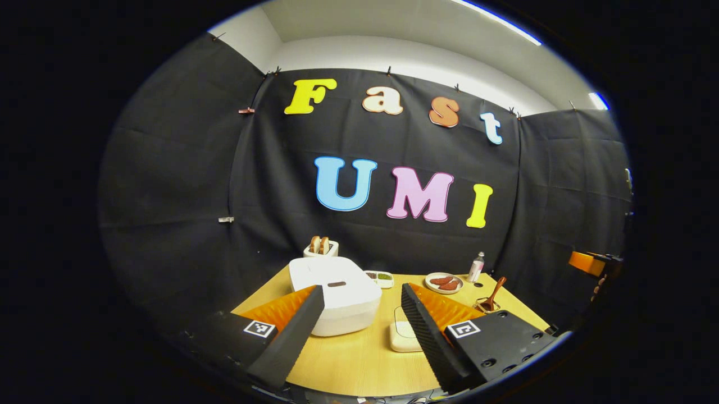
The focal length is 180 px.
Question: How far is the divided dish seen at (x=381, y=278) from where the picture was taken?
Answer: 79.9 centimeters

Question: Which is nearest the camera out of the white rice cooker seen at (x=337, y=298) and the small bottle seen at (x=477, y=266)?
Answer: the white rice cooker

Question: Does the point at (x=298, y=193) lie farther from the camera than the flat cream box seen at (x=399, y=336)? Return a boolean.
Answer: true

